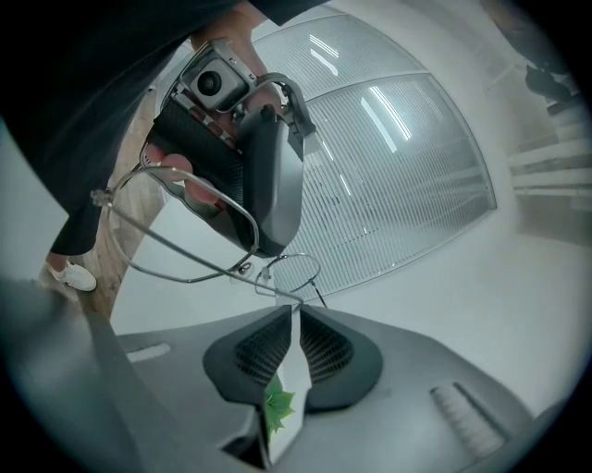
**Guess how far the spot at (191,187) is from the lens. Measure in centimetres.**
9.2 centimetres

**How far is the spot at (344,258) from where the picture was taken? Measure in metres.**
0.682 metres

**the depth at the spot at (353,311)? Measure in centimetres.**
59.6 centimetres

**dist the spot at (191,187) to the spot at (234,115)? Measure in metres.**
0.092 metres

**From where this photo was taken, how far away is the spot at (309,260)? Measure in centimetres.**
71.7 centimetres

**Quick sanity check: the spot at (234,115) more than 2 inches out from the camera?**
yes

